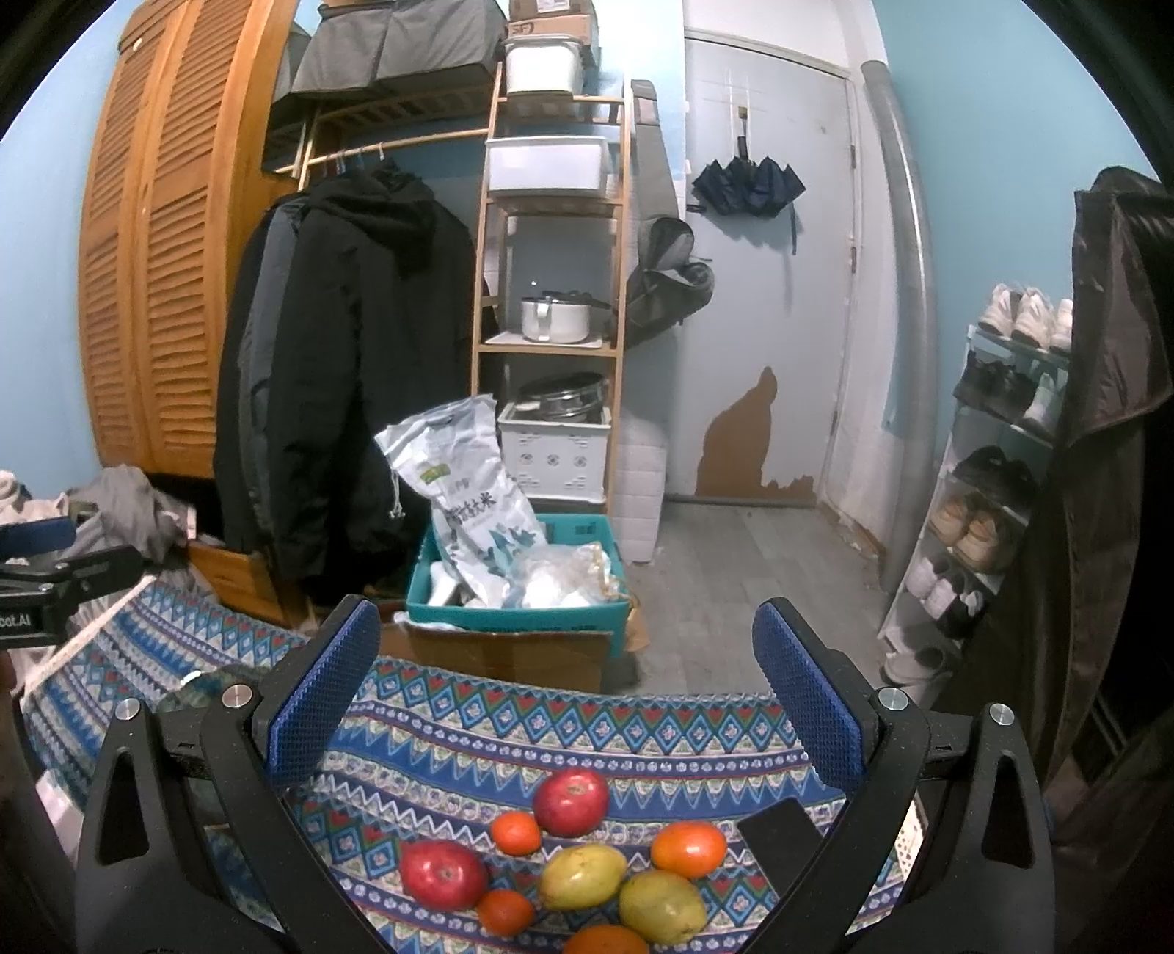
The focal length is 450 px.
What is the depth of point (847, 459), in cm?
162.0
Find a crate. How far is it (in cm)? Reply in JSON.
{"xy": [552, 459], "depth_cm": 90.6}
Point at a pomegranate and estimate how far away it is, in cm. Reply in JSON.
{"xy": [572, 800], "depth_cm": 32.2}
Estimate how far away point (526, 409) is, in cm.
98.2
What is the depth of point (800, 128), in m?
1.214
